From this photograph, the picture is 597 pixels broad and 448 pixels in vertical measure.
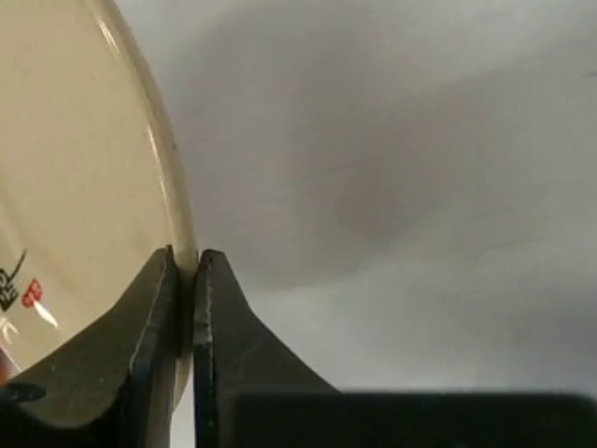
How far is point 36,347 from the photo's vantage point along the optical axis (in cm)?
21.5

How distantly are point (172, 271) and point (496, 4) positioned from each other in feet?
0.38

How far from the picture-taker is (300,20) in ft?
0.76

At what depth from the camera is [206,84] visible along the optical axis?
0.27 metres

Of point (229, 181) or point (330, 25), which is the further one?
point (229, 181)

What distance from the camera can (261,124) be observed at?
0.817 ft

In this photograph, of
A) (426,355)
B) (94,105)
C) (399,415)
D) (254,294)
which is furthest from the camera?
(254,294)

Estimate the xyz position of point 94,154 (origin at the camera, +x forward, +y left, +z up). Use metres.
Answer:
(0.176, 0.053, 0.018)

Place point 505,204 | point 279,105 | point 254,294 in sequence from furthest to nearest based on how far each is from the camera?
point 254,294
point 279,105
point 505,204

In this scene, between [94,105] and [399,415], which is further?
[94,105]

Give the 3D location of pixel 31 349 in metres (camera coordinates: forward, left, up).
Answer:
(0.215, 0.085, -0.040)

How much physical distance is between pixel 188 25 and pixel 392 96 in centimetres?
10.6

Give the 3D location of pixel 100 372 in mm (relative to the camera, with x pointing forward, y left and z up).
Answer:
(81, 24, -18)

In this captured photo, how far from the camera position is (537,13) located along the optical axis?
178mm

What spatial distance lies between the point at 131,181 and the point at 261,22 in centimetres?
10.3

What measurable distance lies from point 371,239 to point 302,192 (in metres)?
0.03

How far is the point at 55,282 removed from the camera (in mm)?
214

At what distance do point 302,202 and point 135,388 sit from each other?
166 mm

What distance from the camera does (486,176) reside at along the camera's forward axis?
0.627 ft

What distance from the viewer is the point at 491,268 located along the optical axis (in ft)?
0.63

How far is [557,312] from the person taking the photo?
0.18 m

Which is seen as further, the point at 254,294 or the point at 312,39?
the point at 254,294

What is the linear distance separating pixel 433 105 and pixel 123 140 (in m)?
0.09
